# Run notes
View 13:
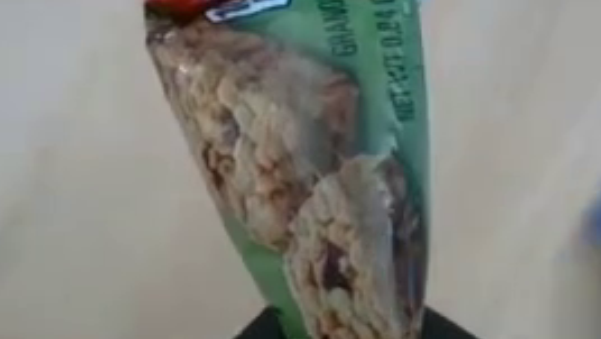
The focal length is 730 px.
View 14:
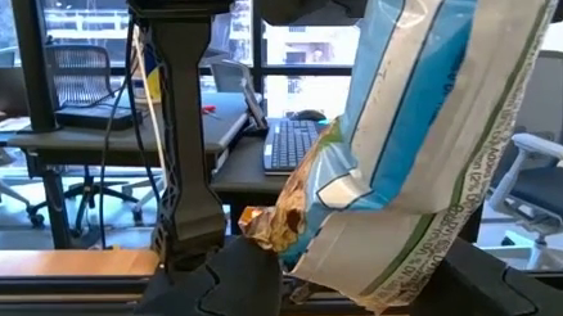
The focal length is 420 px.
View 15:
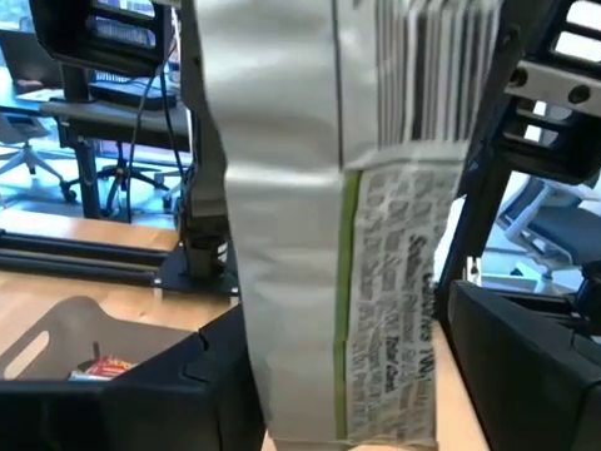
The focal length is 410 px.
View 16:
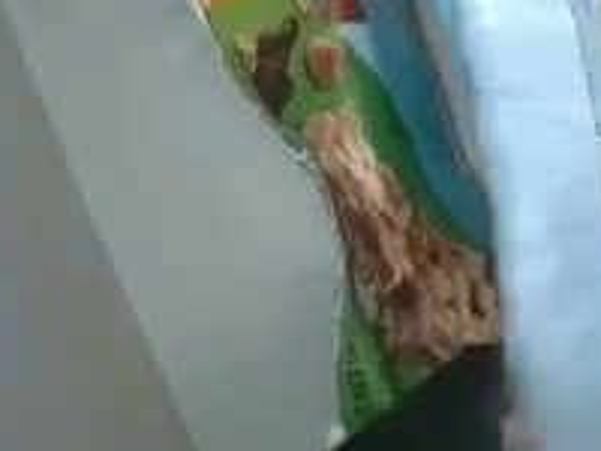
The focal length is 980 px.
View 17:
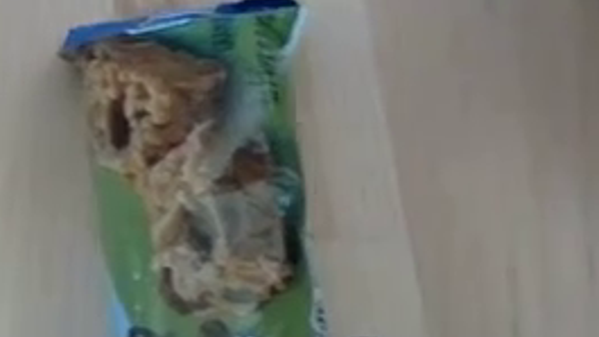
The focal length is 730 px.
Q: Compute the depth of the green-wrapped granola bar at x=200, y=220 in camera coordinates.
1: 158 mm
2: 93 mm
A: 2
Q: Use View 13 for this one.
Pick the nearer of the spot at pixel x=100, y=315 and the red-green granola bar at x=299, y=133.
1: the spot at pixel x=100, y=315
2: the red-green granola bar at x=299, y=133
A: 2
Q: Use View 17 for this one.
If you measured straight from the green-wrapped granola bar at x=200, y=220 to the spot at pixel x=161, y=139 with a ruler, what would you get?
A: 13 mm.
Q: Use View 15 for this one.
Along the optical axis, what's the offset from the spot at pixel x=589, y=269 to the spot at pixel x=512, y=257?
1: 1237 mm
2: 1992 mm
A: 2
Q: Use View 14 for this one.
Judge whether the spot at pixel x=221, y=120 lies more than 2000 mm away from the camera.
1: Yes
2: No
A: 2
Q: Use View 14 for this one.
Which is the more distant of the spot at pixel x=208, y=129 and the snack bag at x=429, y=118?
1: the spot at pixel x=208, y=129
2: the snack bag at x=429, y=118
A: 1
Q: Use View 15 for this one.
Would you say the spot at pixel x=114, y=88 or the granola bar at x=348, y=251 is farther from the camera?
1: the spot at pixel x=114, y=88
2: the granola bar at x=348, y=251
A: 1
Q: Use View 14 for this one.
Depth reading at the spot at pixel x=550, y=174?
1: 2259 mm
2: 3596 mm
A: 1
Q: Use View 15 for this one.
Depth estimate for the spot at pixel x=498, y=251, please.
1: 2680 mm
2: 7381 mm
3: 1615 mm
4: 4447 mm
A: 1
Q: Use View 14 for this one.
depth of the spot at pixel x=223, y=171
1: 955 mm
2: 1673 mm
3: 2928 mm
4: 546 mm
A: 1
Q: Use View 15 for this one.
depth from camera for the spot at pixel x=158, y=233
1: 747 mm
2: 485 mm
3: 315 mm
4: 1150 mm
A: 1
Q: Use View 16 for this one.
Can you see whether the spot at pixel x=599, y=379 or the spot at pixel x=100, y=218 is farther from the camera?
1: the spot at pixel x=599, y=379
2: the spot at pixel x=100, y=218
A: 2
